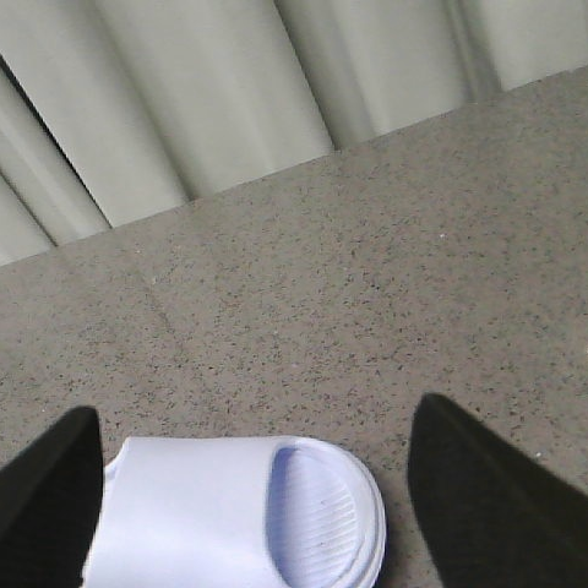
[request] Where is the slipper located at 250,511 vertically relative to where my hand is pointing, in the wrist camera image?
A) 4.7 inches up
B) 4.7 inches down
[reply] B
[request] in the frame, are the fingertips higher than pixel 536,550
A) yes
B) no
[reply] A
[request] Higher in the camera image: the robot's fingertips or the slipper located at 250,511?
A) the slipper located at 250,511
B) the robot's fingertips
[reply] B
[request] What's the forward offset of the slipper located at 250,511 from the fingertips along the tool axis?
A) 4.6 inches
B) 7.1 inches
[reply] A
